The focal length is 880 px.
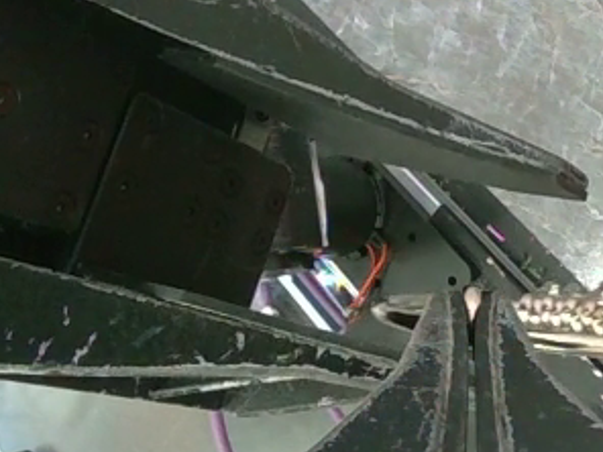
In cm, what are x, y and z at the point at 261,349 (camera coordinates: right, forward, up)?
(-0.6, 16.1, -2.2)

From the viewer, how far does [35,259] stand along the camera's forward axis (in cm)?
18.0

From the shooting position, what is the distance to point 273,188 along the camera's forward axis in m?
0.21

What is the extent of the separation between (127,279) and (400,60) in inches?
16.24

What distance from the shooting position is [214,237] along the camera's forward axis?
20.4 centimetres

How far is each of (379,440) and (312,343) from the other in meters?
0.07

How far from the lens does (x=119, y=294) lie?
0.16 metres

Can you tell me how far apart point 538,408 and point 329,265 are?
20.24 inches

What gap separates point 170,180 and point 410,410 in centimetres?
10.9

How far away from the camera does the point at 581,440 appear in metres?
0.08

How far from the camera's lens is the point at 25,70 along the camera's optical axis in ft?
0.56

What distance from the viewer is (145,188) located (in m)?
0.19

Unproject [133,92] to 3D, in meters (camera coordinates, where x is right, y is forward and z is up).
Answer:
(-0.032, 0.183, 0.026)

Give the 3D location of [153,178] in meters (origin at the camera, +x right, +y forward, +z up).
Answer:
(-0.029, 0.190, 0.010)

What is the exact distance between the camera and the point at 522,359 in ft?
0.35

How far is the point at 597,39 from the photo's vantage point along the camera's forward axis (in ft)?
1.57
